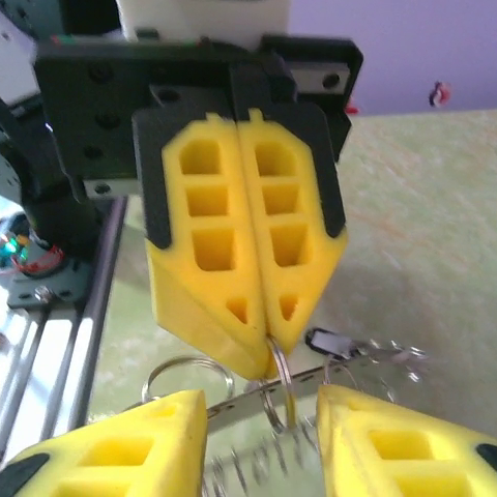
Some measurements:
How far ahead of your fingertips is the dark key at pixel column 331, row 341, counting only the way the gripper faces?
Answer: 20 centimeters.
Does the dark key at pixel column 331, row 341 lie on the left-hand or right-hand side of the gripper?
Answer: Right.
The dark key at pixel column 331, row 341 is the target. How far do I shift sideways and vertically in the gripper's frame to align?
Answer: Right: 6 centimeters, down: 13 centimeters.
